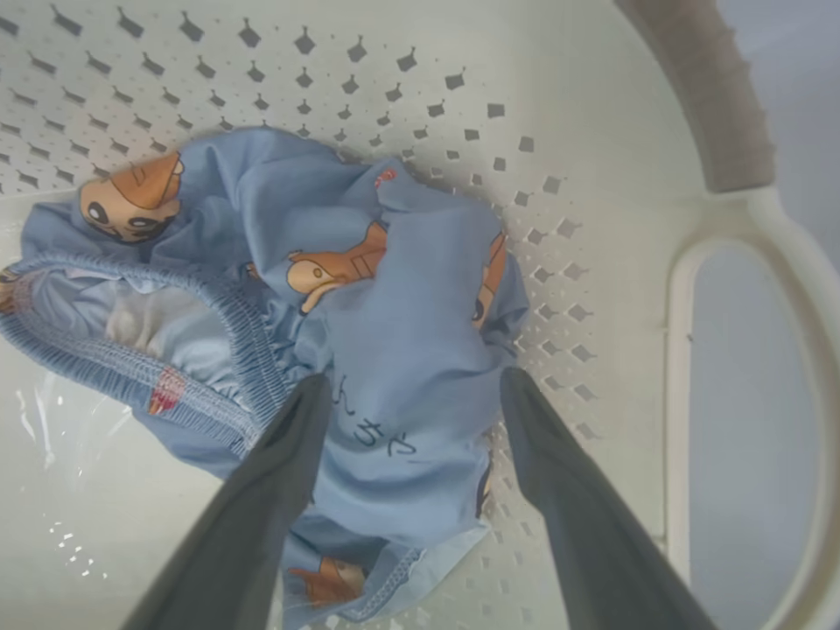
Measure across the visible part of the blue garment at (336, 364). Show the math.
Actual span: about 16.5 cm
Endpoints: (143, 164), (478, 512)
Span in pixels = sqrt((478 - 143)^2 + (512 - 164)^2) = 483 px
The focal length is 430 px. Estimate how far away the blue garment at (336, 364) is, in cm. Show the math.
Distance = focal length * actual span / span in pixels = 430 * 16.5 / 483 = 14.7 cm
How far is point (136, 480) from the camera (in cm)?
18.4
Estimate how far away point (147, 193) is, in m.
0.148
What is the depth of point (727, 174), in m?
0.084
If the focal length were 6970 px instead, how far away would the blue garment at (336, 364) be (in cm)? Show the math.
Distance = focal length * actual span / span in pixels = 6970 * 16.5 / 483 = 238.1 cm
